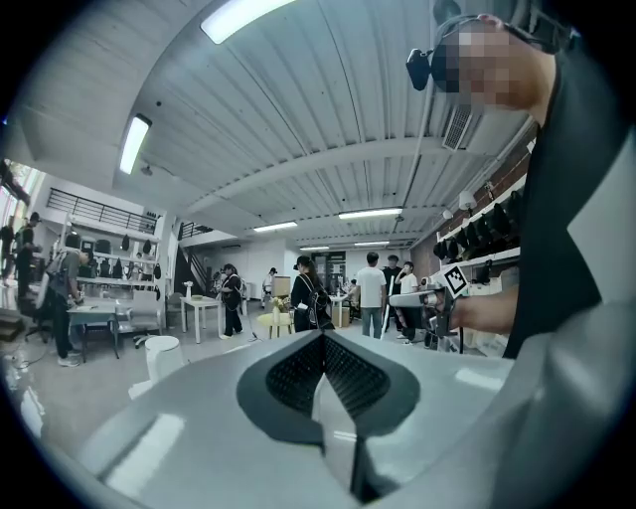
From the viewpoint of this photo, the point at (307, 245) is 16.4 feet away.
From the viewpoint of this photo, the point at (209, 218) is 11.8 feet away.
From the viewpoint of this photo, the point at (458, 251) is 4.9 feet away.
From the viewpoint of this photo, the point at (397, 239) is 14.9 feet away.
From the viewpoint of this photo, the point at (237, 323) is 9.1 feet away.
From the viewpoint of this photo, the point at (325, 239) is 16.4 feet away.
